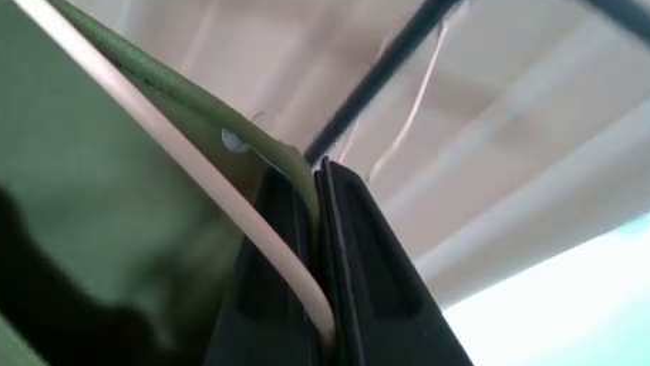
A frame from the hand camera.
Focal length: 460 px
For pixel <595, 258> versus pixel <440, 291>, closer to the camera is pixel <595, 258>.
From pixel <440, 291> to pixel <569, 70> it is 719 mm.
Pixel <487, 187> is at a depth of 890 mm.
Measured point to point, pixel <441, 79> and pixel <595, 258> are 551 mm apart.
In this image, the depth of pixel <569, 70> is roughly 672 mm.
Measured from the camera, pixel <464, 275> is 1185 mm away.
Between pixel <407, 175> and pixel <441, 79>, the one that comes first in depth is pixel <441, 79>.
